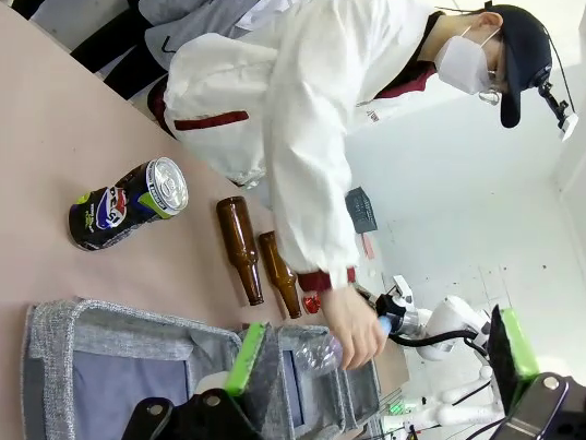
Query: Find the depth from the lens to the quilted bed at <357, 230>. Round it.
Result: Not found.
